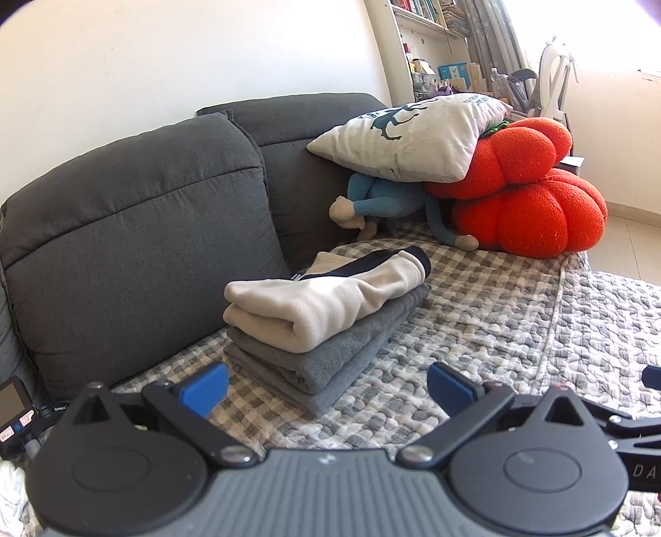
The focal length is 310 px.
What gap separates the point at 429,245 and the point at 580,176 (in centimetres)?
52.2

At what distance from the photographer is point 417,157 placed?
50.7 cm

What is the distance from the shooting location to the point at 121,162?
44.8cm

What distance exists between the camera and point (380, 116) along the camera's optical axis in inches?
24.94

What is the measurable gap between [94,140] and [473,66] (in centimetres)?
207.9

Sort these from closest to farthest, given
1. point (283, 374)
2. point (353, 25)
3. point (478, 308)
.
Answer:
point (283, 374)
point (478, 308)
point (353, 25)

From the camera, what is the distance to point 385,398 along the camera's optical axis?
0.317m

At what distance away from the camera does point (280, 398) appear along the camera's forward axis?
1.189 ft

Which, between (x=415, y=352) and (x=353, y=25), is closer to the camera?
(x=415, y=352)

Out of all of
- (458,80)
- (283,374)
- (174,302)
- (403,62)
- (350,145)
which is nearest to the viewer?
(283,374)

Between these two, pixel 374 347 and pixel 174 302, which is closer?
pixel 374 347

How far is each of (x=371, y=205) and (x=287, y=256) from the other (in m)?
0.207

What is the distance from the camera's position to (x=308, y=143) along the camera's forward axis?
2.279 feet

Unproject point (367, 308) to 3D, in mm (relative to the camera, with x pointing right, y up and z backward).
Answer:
(46, -20, -343)

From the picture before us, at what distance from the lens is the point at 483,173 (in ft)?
1.582

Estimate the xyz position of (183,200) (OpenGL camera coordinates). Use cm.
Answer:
(-25.4, 16.1, -49.3)

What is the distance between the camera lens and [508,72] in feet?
4.260

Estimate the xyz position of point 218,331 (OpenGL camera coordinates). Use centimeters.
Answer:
(-19.0, -7.3, -52.2)

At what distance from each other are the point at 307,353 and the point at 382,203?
1.334 feet

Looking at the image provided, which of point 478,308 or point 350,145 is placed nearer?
point 478,308

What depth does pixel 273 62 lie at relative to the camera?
0.812 m

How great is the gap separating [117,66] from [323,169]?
651 mm

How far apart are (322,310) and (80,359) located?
1.334ft
